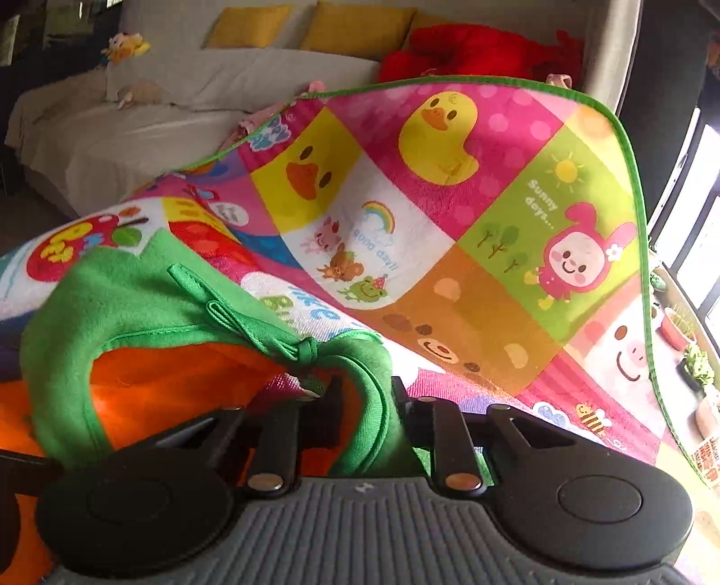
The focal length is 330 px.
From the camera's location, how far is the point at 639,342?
0.33 metres

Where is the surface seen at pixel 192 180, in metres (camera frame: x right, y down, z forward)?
(-0.325, -0.236, 0.547)

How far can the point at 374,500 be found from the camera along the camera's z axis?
0.173ft

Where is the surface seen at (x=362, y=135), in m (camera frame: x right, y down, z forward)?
(-0.002, -0.251, 0.456)

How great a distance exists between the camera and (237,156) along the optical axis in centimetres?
61.2

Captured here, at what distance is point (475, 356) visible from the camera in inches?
15.03

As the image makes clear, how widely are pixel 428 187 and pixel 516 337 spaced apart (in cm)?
21.4

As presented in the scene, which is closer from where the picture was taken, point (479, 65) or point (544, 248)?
point (544, 248)

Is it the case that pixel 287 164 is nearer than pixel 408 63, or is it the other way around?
pixel 287 164

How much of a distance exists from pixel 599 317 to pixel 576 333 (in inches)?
1.52

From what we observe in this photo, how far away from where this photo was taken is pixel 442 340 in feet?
1.32

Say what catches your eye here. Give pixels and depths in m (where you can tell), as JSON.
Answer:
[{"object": "beige sofa", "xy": [179, 112]}, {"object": "play mat", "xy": [450, 202], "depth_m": 0.377}, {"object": "tied green drawstring", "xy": [269, 333]}, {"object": "red blanket", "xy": [473, 49], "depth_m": 0.637}]

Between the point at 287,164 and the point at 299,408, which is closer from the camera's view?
the point at 299,408

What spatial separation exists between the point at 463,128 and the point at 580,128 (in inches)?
5.53

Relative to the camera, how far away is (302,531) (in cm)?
4.5

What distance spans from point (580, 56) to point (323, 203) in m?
0.75

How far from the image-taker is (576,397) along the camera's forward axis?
33.0cm

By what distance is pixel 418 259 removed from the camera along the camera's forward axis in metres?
0.42
